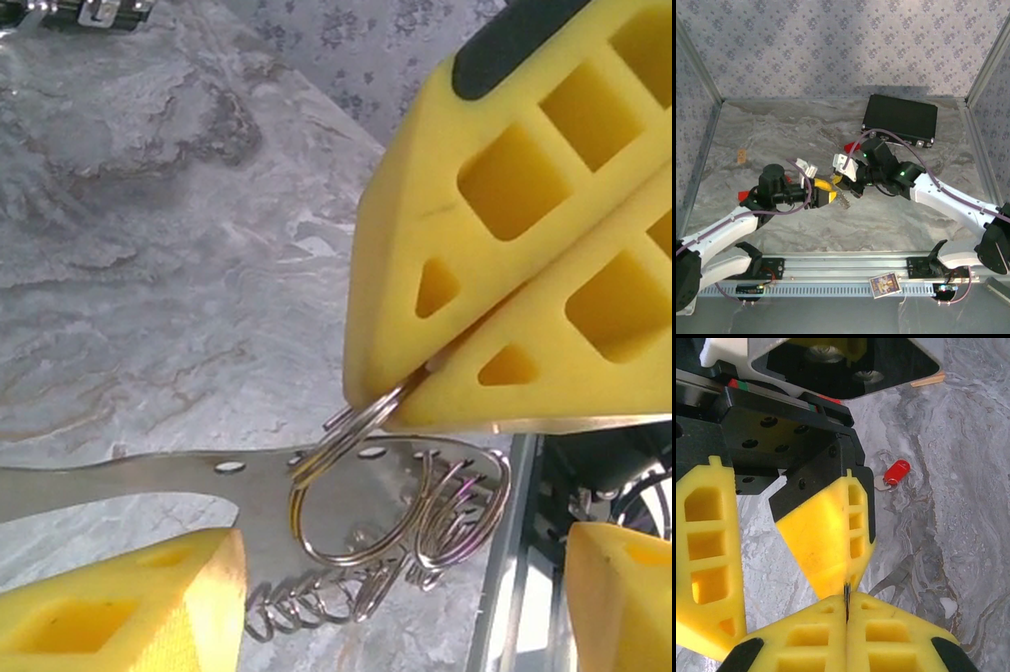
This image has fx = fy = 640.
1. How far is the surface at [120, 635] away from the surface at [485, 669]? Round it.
31 cm
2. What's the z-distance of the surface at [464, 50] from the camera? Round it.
7 cm
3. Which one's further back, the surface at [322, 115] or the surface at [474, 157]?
The surface at [322, 115]
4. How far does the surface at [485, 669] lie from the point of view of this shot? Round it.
32 cm
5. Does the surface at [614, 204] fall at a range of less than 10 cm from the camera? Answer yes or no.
Yes
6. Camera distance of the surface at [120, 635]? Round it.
7 cm
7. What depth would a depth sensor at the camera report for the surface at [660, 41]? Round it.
7 cm
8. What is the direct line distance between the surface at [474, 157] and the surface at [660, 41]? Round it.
3 cm
